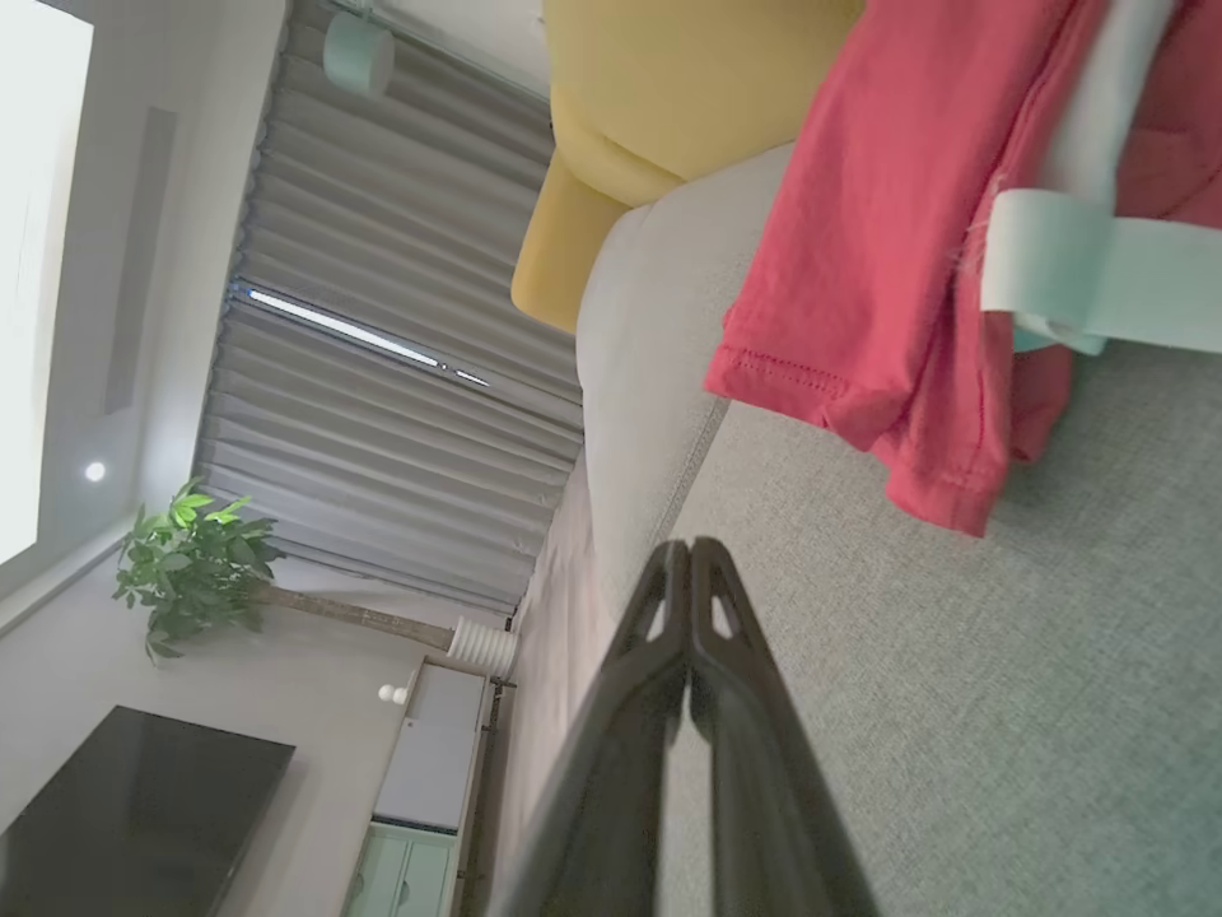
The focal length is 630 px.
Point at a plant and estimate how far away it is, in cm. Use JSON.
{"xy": [199, 555], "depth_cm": 293.2}
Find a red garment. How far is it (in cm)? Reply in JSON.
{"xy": [866, 352], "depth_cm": 18.7}
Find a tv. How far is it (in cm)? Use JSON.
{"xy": [125, 842], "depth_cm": 206.9}
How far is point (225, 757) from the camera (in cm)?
249.4
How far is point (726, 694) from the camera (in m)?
0.072
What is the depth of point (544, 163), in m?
3.239
